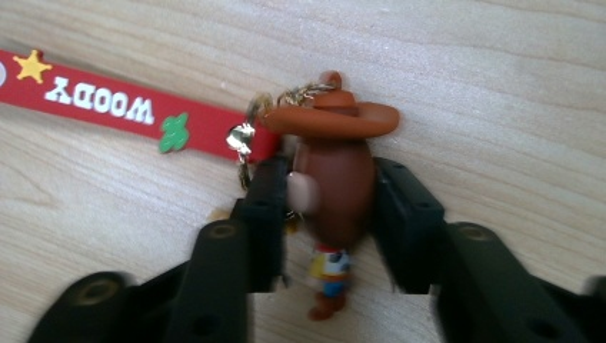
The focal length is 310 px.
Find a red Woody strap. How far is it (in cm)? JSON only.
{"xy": [56, 89], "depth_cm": 9.8}
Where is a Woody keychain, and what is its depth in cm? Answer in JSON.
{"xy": [316, 112], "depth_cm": 8.0}
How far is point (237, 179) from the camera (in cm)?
11.1
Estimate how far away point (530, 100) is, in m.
0.109
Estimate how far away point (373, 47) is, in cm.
10.9
